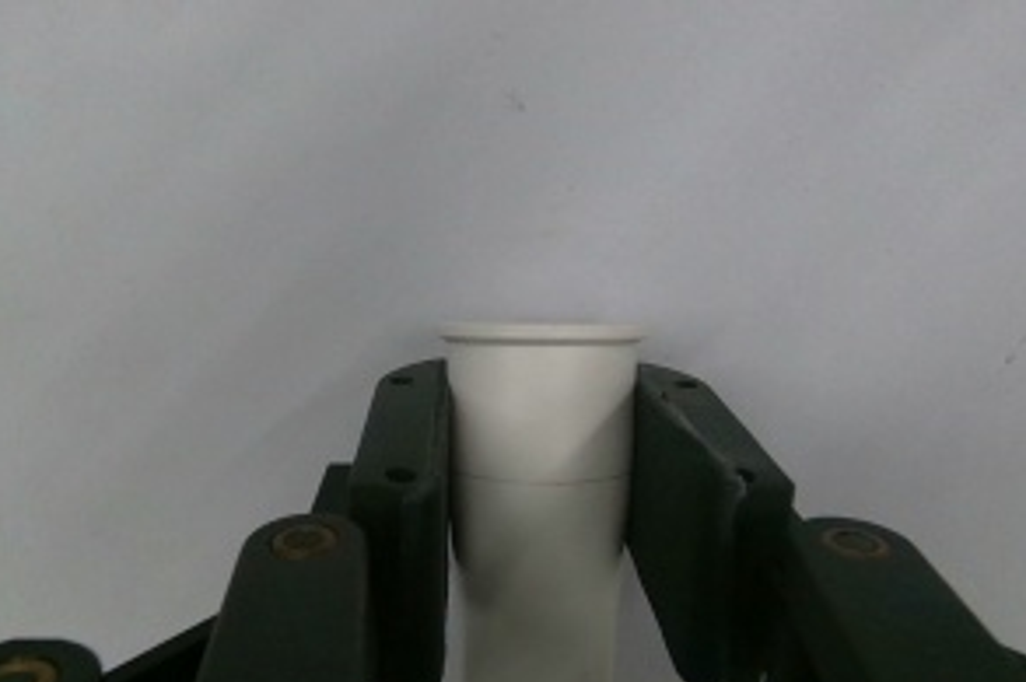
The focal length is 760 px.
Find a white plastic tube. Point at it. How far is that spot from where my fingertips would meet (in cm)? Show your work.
Where the fingertips would meet: pixel (554, 433), depth ~ 11.2 cm
White plastic tube: pixel (541, 375), depth ~ 8.9 cm
Ahead = object depth - fingertip depth = 8.9 - 11.2 = -2.3 cm
Right of the fingertips ~ -0.4 cm
Down from the fingertips ~ -0.7 cm
Straight-line distance = sqrt(ahead**2 + right**2 + down**2) = sqrt((-2.3)**2 + (-0.4)**2 + (-0.7)**2) = 2.4 cm
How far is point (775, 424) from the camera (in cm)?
11.3
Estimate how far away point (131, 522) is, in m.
0.125
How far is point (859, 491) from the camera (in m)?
0.112
